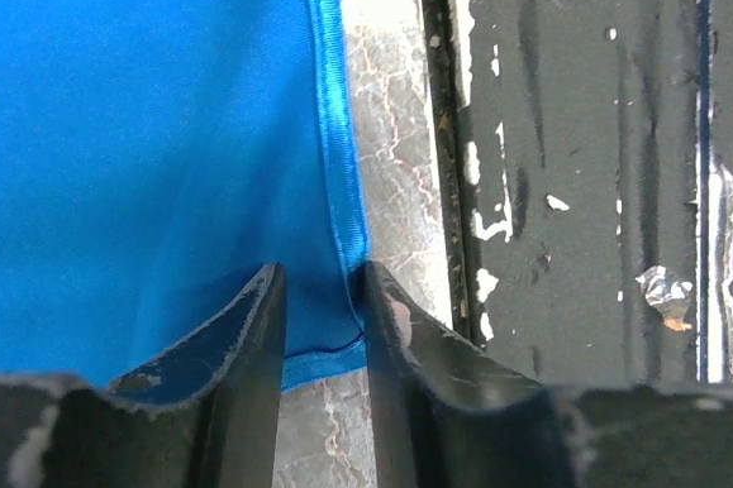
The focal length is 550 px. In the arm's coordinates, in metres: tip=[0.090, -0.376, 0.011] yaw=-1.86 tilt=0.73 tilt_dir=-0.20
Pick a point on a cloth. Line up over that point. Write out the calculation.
Cloth: at (70, 146)
Spot straight below the gripper: (323, 274)
Error right in the picture ≈ -0.069 m
Error up in the picture ≈ 0.036 m
Picture right, in the arm's axes = (cos(yaw), sin(yaw)) = (cos(-1.86), sin(-1.86)) = (-0.285, -0.958)
Picture up, in the arm's axes = (-sin(yaw), cos(yaw)) = (0.958, -0.285)
Move = error right × picture right + error up × picture up = -0.069 × (-0.285, -0.958) + 0.036 × (0.958, -0.285) = (0.054, 0.056) m
Target = tip + move = (0.090, -0.376) + (0.054, 0.056) = (0.144, -0.320) m
Length of the move = √(0.054² + 0.056²) = 0.078 m
Lined up already (within 0.02 m)? 0.078 ≥ 0.02, so no
